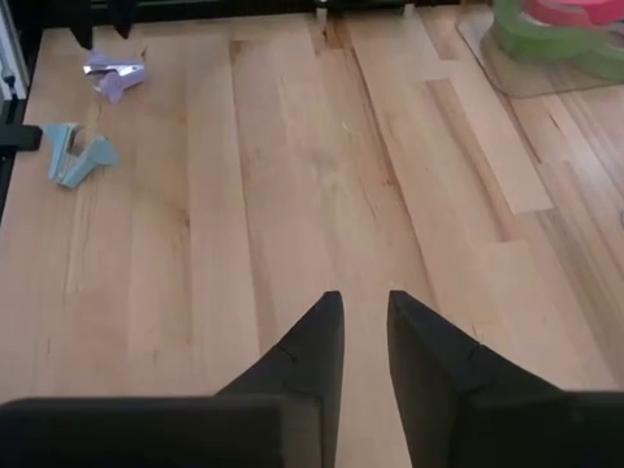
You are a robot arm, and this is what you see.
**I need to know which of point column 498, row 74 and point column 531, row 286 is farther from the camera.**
point column 498, row 74

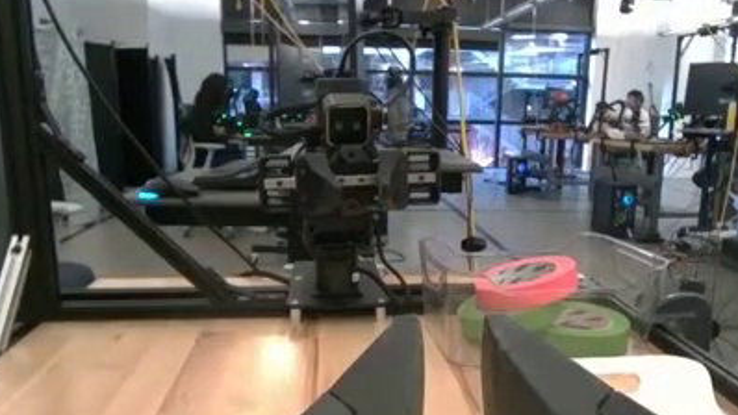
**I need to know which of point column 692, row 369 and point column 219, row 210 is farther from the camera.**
point column 219, row 210

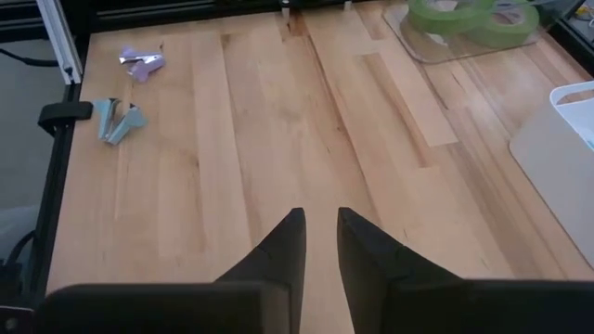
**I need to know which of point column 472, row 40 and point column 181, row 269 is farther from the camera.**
point column 472, row 40

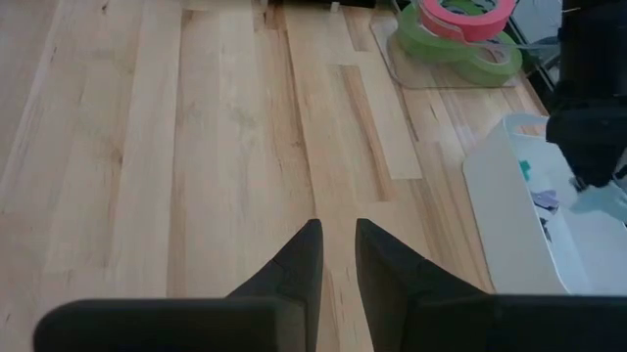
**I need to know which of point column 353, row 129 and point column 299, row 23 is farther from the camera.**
point column 299, row 23

